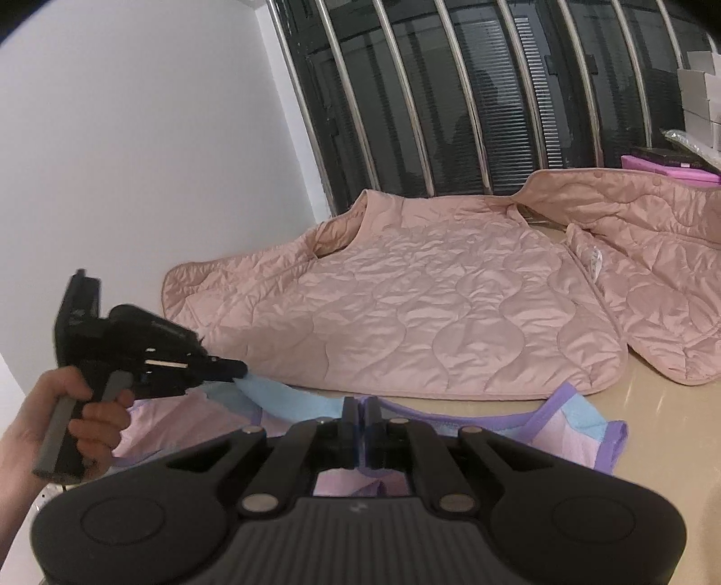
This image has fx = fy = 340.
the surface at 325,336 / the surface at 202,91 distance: 68.1 centimetres
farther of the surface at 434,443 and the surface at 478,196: The surface at 478,196
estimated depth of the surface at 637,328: 24.1 centimetres
